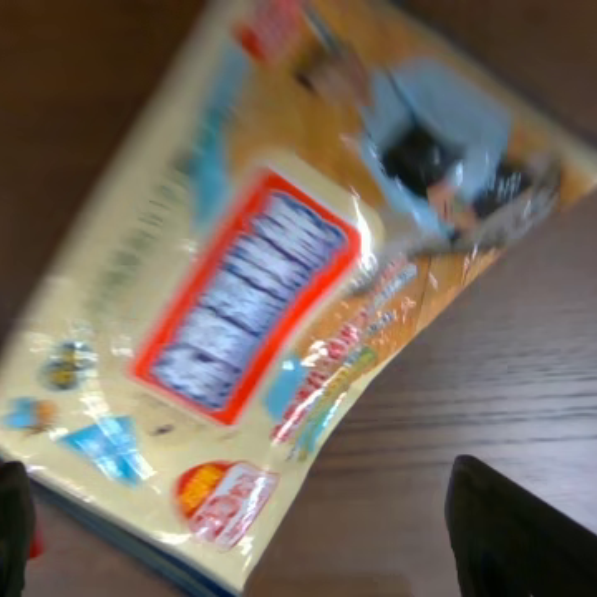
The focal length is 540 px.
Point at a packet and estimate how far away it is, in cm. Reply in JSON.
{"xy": [335, 168], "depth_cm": 16.8}
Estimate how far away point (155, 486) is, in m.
0.198
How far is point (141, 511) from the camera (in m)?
0.202
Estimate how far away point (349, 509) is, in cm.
23.6
